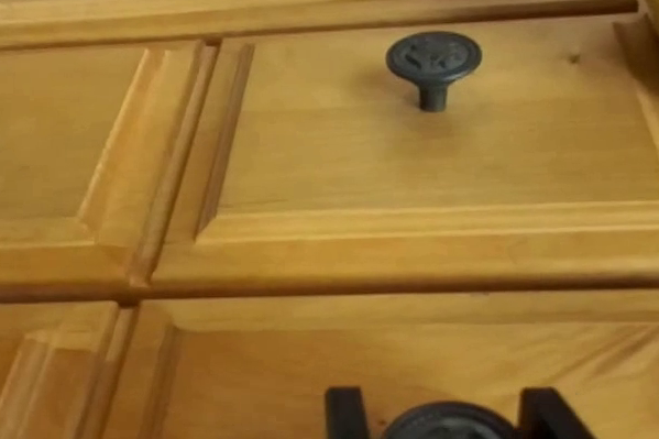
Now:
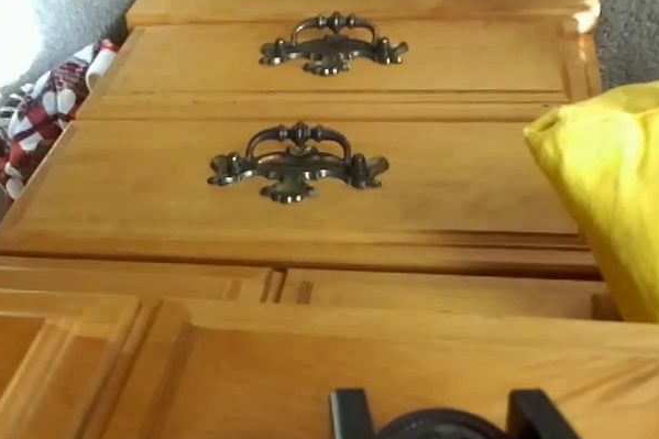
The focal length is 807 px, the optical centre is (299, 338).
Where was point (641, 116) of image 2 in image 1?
out of view
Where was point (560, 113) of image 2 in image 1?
out of view
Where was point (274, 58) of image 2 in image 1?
out of view
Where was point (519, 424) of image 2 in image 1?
on the gripper
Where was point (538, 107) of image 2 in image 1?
out of view
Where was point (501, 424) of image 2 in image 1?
moved
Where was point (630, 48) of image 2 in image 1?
out of view
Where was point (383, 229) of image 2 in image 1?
out of view
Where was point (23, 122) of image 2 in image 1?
out of view
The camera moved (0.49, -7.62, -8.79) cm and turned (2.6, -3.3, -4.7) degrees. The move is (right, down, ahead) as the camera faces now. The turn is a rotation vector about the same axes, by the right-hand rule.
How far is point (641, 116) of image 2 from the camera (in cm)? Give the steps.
Same point in image 1: out of view, so can't triangulate
Depth by eye ≈ 30.7 cm
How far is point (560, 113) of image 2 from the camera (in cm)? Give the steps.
Same point in image 1: out of view, so can't triangulate
Depth by eye ≈ 31.5 cm
